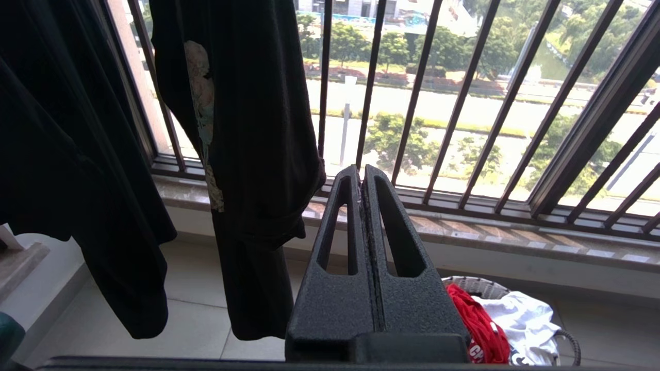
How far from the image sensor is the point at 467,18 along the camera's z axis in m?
0.85

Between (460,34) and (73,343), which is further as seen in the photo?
(73,343)

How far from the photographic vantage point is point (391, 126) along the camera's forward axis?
1.10 m

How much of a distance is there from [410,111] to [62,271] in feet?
4.51

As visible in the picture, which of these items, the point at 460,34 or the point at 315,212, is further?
the point at 315,212

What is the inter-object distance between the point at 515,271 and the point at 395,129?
73.1cm

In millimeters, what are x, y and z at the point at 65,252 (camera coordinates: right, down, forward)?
(-997, 240, 1241)

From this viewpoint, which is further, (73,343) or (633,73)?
(73,343)

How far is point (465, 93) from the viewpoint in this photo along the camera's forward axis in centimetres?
96.0

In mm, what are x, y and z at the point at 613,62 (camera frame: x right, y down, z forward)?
(740, -334, 889)

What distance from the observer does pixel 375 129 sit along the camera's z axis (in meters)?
1.12

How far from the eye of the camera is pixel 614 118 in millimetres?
960

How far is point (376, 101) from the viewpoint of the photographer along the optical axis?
1.05 metres

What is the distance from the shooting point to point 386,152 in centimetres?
117.2

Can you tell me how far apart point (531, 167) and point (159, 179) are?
1395mm

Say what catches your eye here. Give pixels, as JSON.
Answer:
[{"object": "hanging black T-shirt", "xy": [247, 144]}]

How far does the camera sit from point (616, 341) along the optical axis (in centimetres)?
124.4

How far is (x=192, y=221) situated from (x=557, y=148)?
137.3cm
